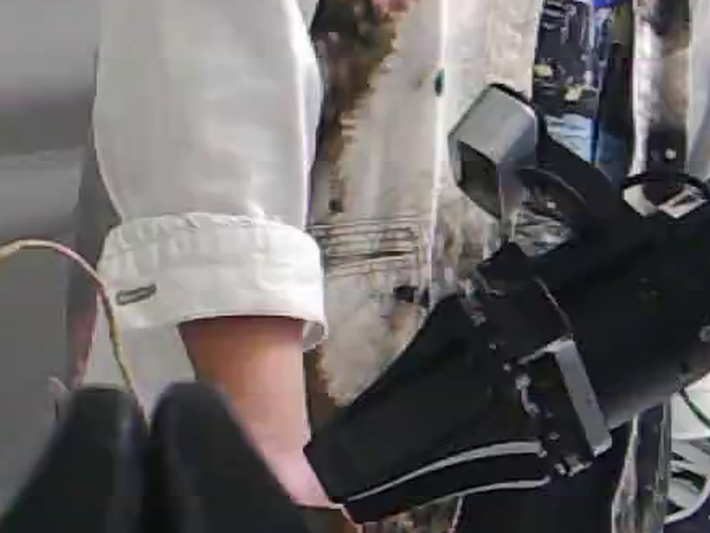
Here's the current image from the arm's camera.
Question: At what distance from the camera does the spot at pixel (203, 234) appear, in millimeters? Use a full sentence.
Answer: The spot at pixel (203, 234) lies at roughly 728 mm from the camera.

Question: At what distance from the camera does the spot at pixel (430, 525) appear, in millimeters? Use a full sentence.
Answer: The spot at pixel (430, 525) lies at roughly 842 mm from the camera.

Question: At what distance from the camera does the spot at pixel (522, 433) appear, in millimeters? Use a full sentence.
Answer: The spot at pixel (522, 433) lies at roughly 599 mm from the camera.

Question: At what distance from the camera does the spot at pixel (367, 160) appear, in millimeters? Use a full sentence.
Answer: The spot at pixel (367, 160) lies at roughly 809 mm from the camera.

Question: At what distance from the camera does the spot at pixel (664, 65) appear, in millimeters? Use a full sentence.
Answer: The spot at pixel (664, 65) lies at roughly 892 mm from the camera.

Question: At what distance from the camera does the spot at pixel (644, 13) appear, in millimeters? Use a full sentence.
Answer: The spot at pixel (644, 13) lies at roughly 883 mm from the camera.

